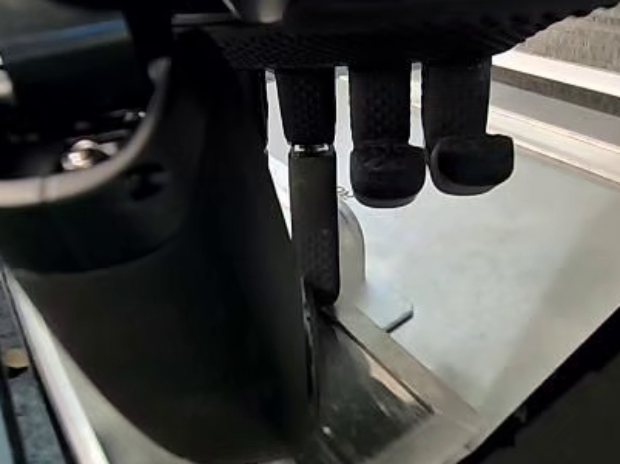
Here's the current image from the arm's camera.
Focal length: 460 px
1. How far is the point at [148, 99] from me, looking through this camera?
About 2.2 inches from the camera.
2. which of the point at [25, 353] and the point at [460, 452] does the camera see from farther away
That would be the point at [25, 353].
3. Quick one: the point at [514, 321] or the point at [47, 427], which is farther out from the camera?
The point at [514, 321], by depth.
